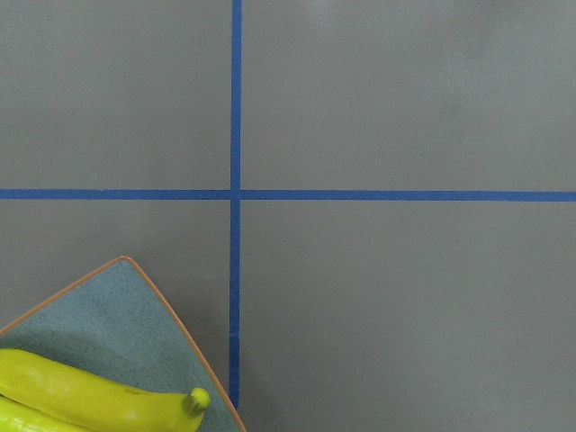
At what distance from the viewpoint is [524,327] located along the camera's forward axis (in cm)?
41.6

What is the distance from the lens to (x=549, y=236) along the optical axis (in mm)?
422

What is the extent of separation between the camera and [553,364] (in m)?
0.41

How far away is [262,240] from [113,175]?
16.3 cm

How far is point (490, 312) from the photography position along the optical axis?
1.367 feet

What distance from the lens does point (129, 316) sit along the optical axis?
361 mm

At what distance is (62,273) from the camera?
0.41 metres

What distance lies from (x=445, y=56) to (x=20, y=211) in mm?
460

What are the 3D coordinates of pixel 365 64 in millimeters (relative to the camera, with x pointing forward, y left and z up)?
(431, -80, 158)

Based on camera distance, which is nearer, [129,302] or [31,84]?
[129,302]

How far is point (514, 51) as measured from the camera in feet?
1.42

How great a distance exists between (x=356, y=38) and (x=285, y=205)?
189 mm

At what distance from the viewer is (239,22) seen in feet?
1.42

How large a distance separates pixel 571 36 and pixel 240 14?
347 millimetres

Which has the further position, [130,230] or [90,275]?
[130,230]

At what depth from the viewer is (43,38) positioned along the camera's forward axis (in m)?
0.43

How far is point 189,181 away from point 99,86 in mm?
135

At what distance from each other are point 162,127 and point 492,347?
15.67 inches

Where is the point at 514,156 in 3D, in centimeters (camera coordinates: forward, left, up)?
(42.7, -23.1, 6.3)

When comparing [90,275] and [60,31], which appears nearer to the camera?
[90,275]

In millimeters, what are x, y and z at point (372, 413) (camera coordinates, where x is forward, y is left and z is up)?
(409, -82, -192)
